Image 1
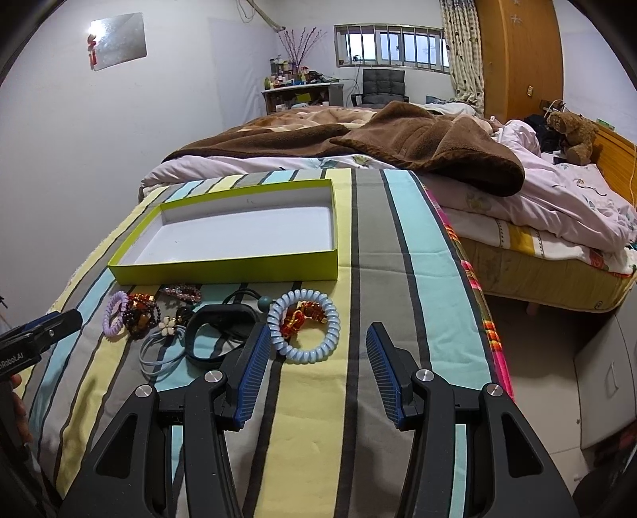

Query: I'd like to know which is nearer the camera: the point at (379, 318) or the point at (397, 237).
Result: point at (379, 318)
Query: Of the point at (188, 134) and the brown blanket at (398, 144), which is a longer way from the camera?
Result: point at (188, 134)
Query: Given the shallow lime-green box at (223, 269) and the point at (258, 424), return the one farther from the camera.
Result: shallow lime-green box at (223, 269)
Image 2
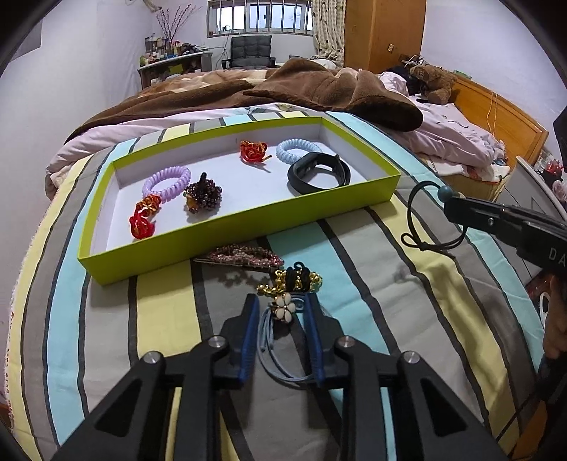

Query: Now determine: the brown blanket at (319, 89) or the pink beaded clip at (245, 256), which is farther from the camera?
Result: brown blanket
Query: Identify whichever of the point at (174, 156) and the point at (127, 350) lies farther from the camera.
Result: point at (174, 156)
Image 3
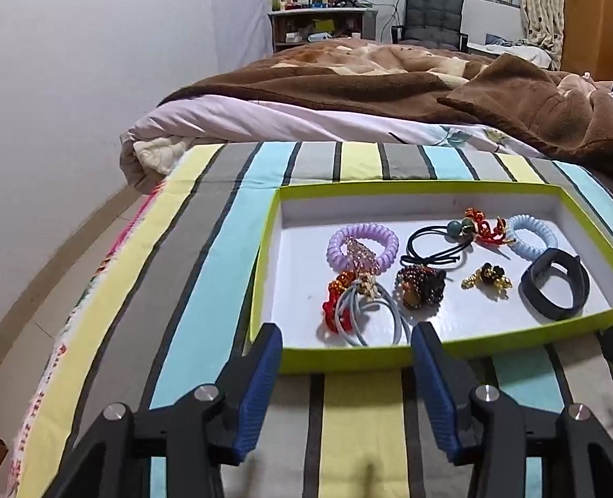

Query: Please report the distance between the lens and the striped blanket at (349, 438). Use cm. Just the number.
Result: 14.7
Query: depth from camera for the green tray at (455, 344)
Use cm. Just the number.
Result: 15.1
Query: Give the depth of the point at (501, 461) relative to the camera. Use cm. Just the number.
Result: 4.8
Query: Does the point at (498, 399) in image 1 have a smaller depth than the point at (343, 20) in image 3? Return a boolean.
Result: True
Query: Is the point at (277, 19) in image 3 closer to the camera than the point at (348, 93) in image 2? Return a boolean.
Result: False
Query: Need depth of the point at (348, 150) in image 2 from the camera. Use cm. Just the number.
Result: 23.6
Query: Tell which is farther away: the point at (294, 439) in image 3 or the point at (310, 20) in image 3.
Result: point at (310, 20) in image 3
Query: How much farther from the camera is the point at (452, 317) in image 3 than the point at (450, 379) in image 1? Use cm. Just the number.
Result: 5.8
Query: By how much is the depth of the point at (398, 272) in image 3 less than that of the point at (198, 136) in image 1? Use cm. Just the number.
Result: 125.9
